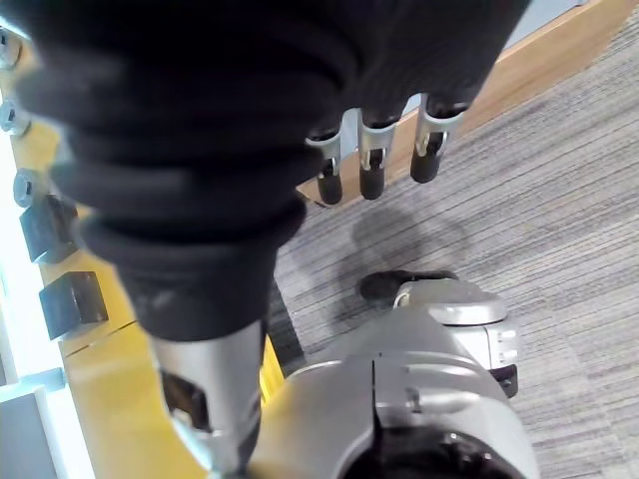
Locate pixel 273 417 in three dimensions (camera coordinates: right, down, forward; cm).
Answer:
(-1.4, 7.1, 14.0)

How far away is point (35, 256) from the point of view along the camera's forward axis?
545mm

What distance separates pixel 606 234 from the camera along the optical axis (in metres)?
0.517

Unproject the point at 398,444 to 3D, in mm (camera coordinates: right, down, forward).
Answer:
(37, 73, 124)

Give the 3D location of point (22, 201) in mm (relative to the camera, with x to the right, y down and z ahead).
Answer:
(-495, -97, 551)

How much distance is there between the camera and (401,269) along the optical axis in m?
0.614

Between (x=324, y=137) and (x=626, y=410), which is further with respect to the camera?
(x=626, y=410)

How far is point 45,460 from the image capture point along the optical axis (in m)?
0.764

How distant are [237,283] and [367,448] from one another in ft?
0.312

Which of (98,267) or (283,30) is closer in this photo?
(283,30)

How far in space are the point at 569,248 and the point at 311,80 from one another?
25.62 inches

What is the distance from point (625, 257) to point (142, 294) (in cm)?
70.7

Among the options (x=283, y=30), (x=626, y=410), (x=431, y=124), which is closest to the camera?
(x=283, y=30)

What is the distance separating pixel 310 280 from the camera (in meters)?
0.663

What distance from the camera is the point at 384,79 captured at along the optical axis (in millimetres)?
84

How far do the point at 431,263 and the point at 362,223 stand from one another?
15.2cm

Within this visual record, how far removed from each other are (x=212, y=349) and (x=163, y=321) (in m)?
0.012

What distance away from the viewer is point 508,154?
0.559 m

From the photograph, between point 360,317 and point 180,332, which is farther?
point 360,317

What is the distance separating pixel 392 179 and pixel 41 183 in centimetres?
63.3

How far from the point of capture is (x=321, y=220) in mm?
655

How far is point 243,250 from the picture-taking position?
0.065m

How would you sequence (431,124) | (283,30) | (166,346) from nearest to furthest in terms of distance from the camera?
(283,30)
(166,346)
(431,124)
